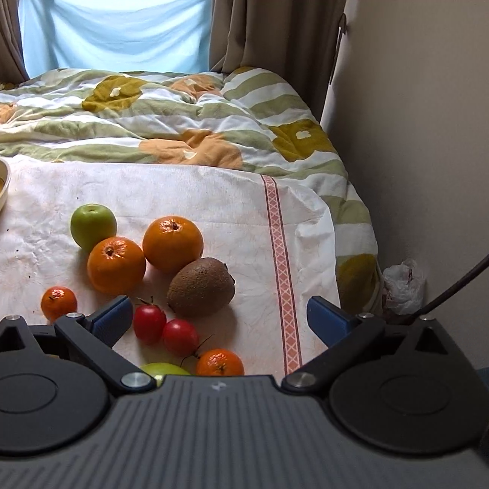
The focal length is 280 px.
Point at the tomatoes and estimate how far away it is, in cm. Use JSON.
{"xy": [181, 338], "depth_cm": 22.1}
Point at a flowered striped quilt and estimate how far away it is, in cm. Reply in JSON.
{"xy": [138, 109], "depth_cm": 82.6}
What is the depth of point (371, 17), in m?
0.741
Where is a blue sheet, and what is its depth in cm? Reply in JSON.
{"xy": [116, 34], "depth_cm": 117.5}
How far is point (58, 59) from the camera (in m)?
1.229
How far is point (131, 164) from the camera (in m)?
0.410
